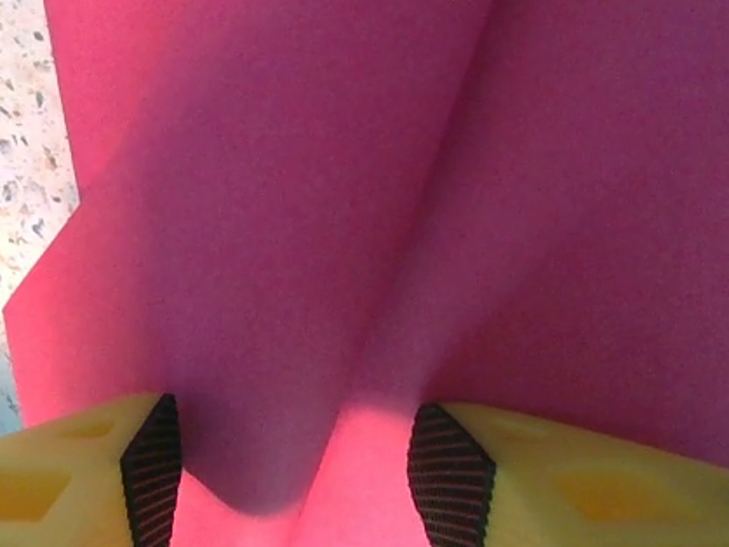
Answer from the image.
Prompt: How far off are the gripper fingertips from the paper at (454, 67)?
Response: Roughly 52 mm

